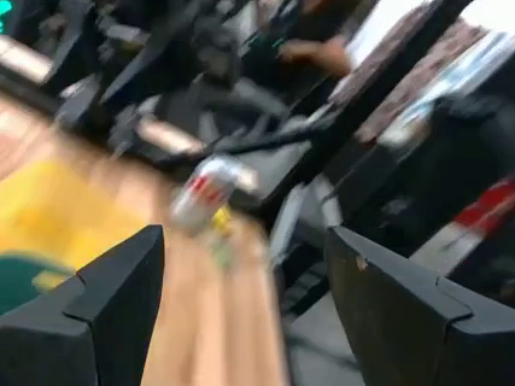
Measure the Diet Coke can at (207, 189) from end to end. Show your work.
True size ≈ 13.4 cm
Edges: (181, 227), (231, 158)
Size in pixels = sqrt((231 - 181)^2 + (227 - 158)^2) = 85 px
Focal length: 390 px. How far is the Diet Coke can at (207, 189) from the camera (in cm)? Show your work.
Depth = focal length * true size / size in pixels = 390 * 13.4 / 85 = 61.5 cm
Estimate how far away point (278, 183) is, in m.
0.76
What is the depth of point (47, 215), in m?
0.50
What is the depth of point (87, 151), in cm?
65.0
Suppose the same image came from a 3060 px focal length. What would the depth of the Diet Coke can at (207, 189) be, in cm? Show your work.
Depth = focal length * true size / size in pixels = 3060 * 13.4 / 85 = 482.4 cm
